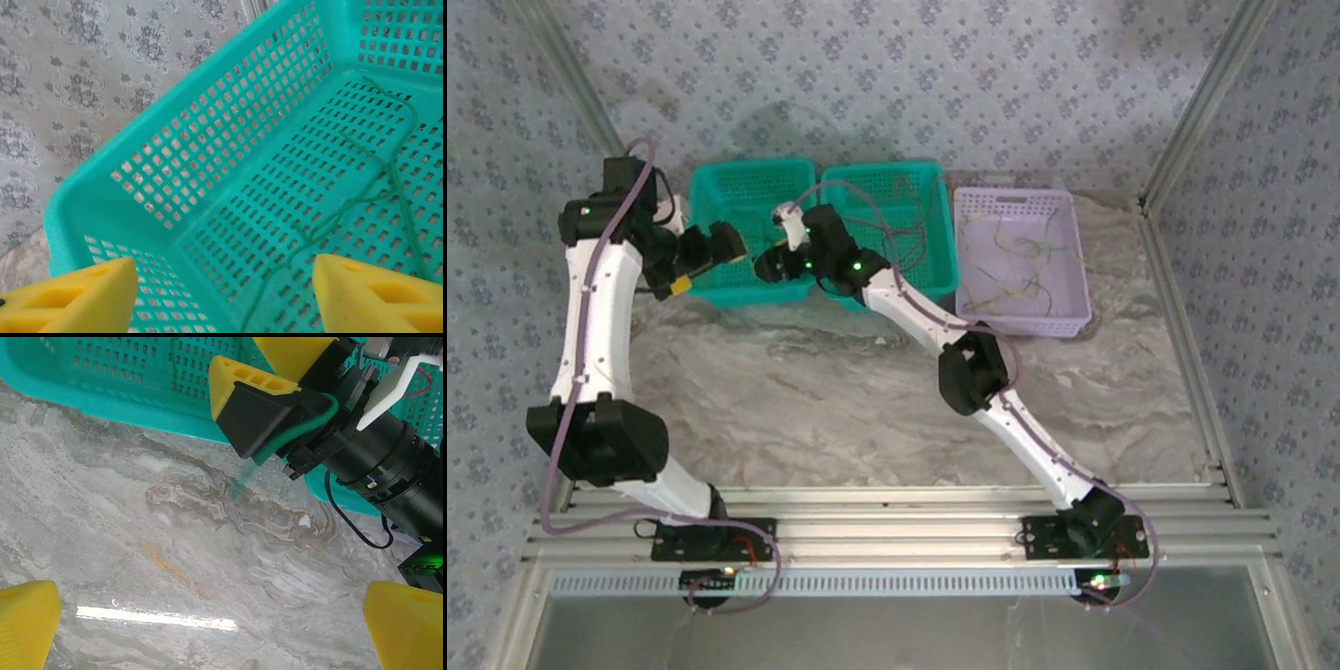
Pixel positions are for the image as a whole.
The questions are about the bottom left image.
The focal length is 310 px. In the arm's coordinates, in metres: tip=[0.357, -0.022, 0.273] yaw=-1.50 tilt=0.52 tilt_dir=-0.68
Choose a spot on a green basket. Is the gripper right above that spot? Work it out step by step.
Green basket: at (111, 398)
Where the gripper would land: (124, 499)
Error right in the image ≈ -0.019 m
Error up in the image ≈ 0.087 m
Image right, in the arm's axes = (cos(yaw), sin(yaw)) = (cos(-1.50), sin(-1.50)) = (0.071, -0.997)
Image up, in the arm's axes = (-sin(yaw), cos(yaw)) = (0.997, 0.071)
Move = error right × image right + error up × image up = -0.019 × (0.071, -0.997) + 0.087 × (0.997, 0.071) = (0.085, 0.025) m
Goal = tip + move = (0.357, -0.022) + (0.085, 0.025) = (0.442, 0.003) m
Length of the move = √(0.085² + 0.025²) = 0.089 m
Lined up (within 0.02 m)? 0.089 ≥ 0.02, so no
